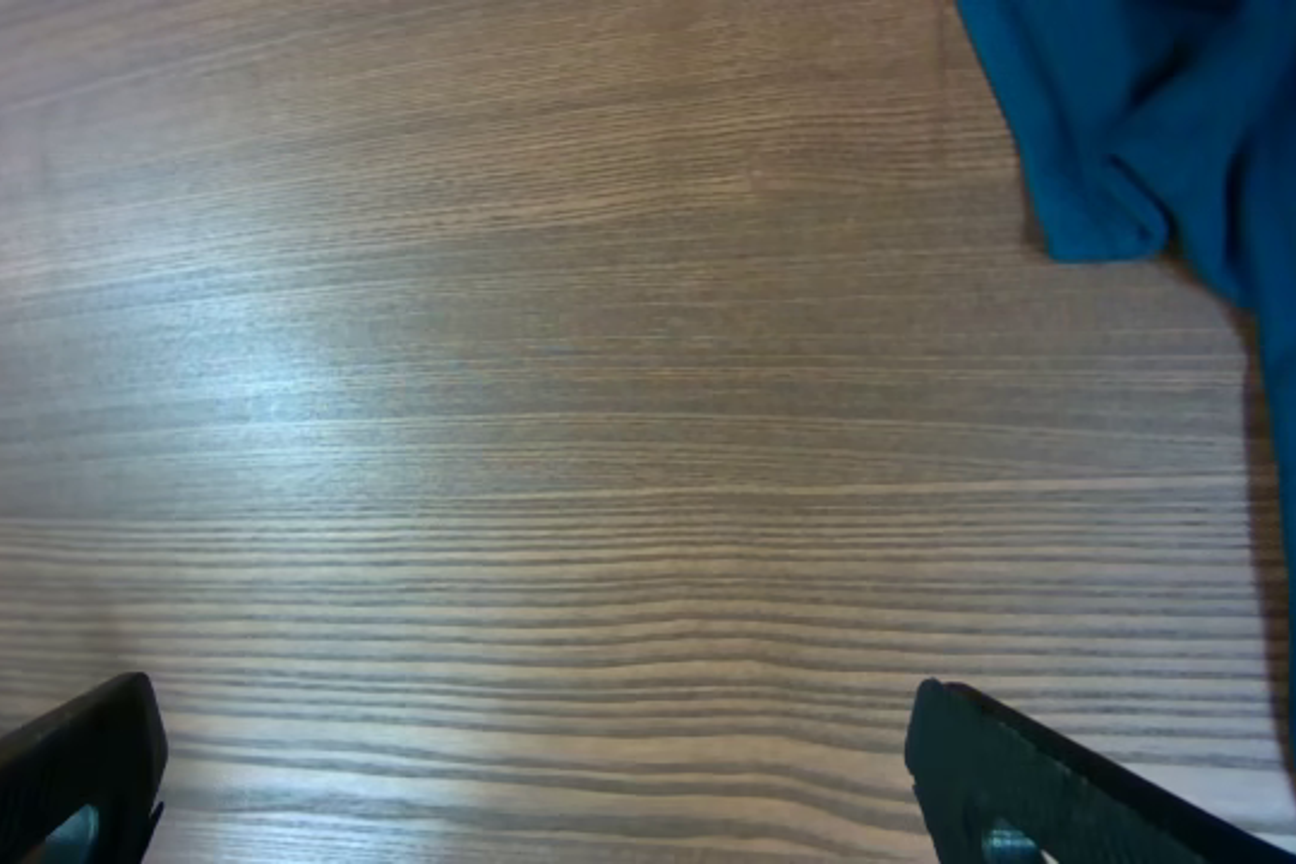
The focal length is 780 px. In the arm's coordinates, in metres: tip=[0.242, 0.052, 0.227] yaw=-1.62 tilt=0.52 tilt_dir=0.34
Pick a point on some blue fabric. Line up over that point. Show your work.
Blue fabric: at (1160, 92)
Spot straight below the gripper: (673, 541)
Gap right in the picture ≈ 0.169 m
Gap up in the picture ≈ 0.162 m
Picture right, in the arm's axes = (cos(yaw), sin(yaw)) = (cos(-1.62), sin(-1.62)) = (-0.049, -0.999)
Picture up, in the arm's axes = (-sin(yaw), cos(yaw)) = (0.999, -0.049)
Move = gap right * picture right + gap up * picture up = 0.169 * (-0.049, -0.999) + 0.162 * (0.999, -0.049) = (0.154, -0.177) m
Goal = tip + move = (0.242, 0.052) + (0.154, -0.177) = (0.396, -0.125) m
Distance to move = sqrt(0.154^2 + (-0.177)^2) = 0.235 m
Lined up already (within 0.02 m)? 0.235 >= 0.02, so no
